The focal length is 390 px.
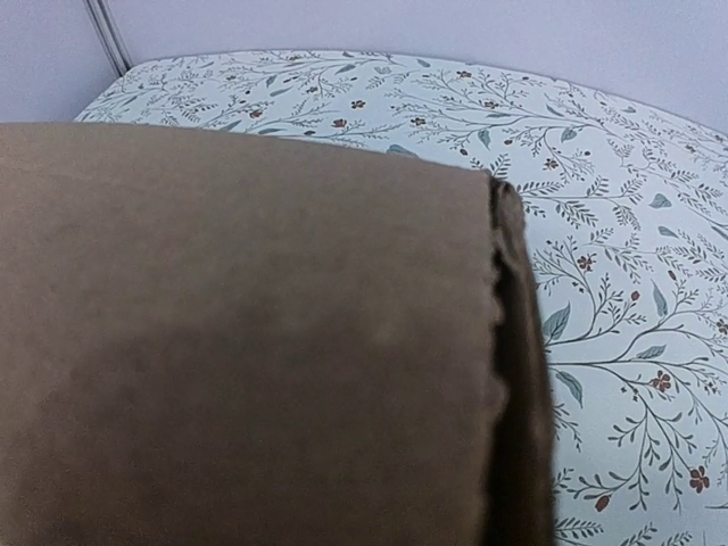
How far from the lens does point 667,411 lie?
7.58 inches

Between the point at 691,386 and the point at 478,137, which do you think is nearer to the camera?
the point at 691,386

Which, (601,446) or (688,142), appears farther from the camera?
(688,142)

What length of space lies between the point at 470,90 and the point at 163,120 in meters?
0.387

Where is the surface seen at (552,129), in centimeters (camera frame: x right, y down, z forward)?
(19.6, -14.8, 35.6)

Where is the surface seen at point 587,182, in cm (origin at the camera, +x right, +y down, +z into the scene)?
(20.4, -8.1, 31.1)

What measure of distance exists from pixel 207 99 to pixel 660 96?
599mm

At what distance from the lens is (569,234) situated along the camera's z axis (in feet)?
0.914

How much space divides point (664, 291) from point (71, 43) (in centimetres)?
90.9

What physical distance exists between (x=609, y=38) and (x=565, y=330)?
0.376 metres

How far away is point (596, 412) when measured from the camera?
0.202m

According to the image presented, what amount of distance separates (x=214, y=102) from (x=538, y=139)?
38.6cm

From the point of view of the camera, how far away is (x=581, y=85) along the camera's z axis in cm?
41.1

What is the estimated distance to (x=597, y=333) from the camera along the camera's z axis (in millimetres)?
231

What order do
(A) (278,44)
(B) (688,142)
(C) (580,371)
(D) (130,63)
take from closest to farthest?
(C) (580,371) → (B) (688,142) → (A) (278,44) → (D) (130,63)

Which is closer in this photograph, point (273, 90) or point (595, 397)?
point (595, 397)

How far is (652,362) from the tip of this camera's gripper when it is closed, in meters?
0.232

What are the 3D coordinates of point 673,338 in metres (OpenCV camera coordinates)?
(0.227, 0.050, 0.220)

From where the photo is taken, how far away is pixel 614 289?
24.8 centimetres

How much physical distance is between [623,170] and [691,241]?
9.9cm

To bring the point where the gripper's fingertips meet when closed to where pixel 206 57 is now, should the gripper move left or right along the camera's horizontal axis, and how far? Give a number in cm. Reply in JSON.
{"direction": "left", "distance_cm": 26.4}

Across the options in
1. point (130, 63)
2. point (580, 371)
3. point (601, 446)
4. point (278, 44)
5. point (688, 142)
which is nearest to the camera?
point (601, 446)

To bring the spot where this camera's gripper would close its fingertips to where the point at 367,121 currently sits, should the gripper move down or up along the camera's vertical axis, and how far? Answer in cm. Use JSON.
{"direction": "up", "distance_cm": 20.6}

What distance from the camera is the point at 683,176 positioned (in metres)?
0.311

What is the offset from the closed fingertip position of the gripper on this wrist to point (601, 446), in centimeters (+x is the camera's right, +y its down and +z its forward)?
(14.2, 5.4, 9.6)

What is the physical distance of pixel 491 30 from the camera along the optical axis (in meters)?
0.402

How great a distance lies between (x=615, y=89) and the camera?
1.297 ft
